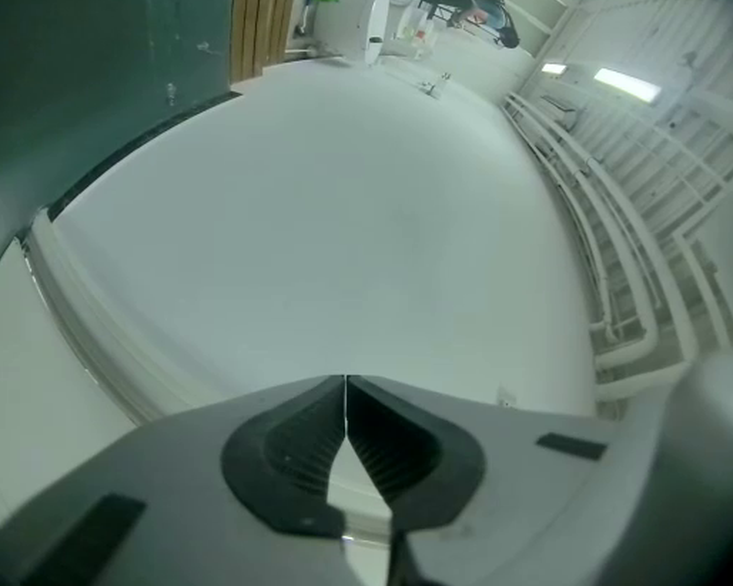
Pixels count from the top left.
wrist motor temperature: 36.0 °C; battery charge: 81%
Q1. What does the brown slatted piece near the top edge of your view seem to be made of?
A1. Wood

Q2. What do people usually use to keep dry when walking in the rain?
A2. An umbrella or a raincoat

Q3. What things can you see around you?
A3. Gripper, white wall, pipes, ceiling lights, dark green panel, wooden slats

Q4. Taking 10 in as the threshold, is the point at (509, 374) beyond it from the camera?
A4. Yep

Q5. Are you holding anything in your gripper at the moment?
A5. No, my gripper's fingers don't appear to be holding anything.

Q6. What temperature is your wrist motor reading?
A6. 36.0 °C

